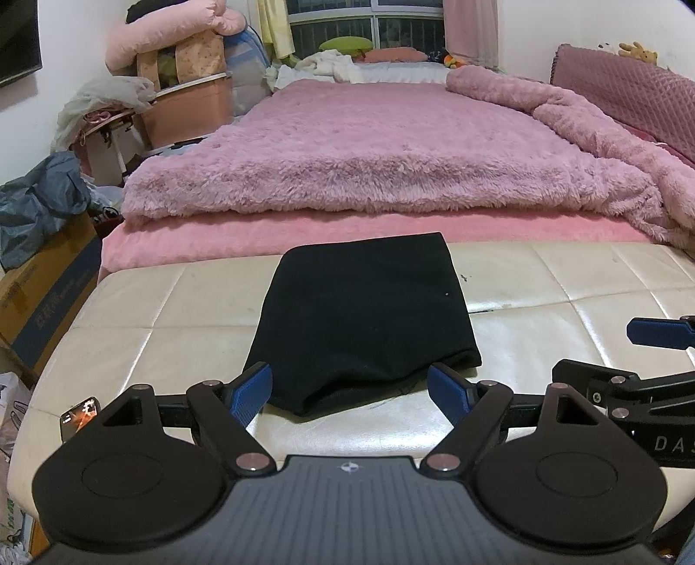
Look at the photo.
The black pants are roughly 246 mm across.
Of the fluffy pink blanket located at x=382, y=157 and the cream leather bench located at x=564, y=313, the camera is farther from the fluffy pink blanket.
